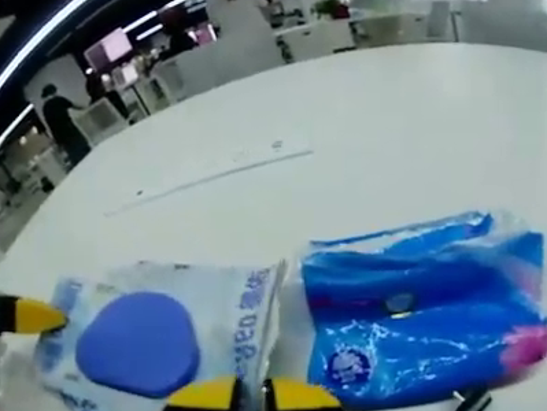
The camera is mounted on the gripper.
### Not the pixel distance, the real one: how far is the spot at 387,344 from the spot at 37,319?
Roughly 24.8 cm.

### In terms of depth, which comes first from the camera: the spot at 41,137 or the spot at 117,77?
The spot at 117,77.

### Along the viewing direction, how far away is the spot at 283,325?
Roughly 15.3 cm.

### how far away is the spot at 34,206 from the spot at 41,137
Roughly 138.0 cm.

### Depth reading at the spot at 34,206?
Roughly 377.1 cm.

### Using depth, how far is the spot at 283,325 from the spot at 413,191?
Roughly 14.4 cm.

